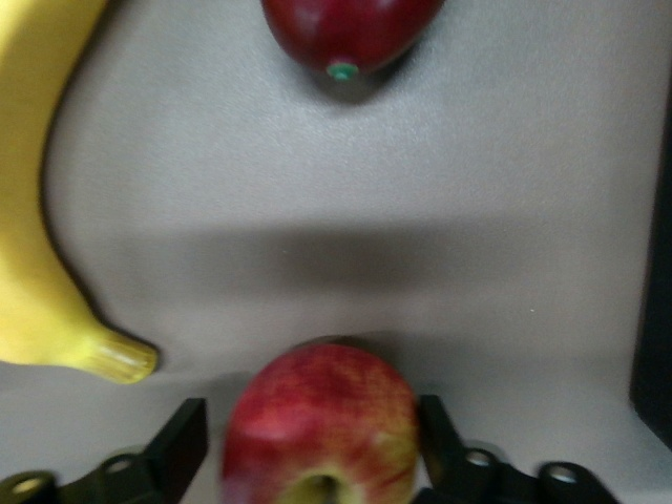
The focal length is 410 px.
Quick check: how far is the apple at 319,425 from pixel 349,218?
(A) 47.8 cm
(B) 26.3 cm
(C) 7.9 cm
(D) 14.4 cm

C

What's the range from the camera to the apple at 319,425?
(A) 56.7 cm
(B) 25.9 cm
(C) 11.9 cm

C

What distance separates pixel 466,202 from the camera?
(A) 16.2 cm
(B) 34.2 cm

A

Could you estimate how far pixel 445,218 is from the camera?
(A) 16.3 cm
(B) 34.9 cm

A

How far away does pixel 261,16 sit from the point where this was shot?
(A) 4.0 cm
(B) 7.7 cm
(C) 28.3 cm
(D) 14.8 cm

D

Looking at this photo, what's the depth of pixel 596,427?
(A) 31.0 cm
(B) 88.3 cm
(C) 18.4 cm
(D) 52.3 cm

C

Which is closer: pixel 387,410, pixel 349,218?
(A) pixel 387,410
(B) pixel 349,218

A

